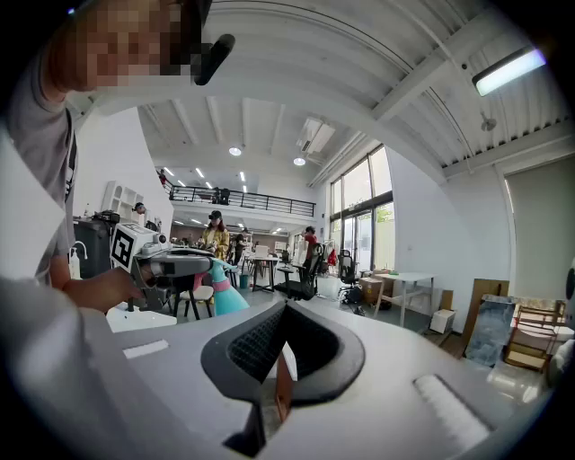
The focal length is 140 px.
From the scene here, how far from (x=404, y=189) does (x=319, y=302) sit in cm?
314.5

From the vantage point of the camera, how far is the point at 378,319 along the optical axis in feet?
5.671

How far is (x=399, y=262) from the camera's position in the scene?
2501mm

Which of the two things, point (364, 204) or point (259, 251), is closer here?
point (259, 251)

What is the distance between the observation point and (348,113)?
1.039m

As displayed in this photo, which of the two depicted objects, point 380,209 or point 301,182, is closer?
point 380,209

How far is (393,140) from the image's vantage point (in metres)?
1.197

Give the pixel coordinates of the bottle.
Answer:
(225, 294)

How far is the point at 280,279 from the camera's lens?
427.3 centimetres

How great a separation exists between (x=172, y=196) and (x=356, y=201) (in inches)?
340.46

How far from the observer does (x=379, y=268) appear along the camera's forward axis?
11.029ft

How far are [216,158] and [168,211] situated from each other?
13.671ft

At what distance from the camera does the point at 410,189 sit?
2338 millimetres

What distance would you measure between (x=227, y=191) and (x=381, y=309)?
737.3cm

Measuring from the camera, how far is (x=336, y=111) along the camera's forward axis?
104.9cm

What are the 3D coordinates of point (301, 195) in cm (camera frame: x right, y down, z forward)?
(72.3, -203.5, 714.0)

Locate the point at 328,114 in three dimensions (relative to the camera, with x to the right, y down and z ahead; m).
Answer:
(0.417, -1.226, 1.110)

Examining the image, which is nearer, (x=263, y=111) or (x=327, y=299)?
(x=327, y=299)
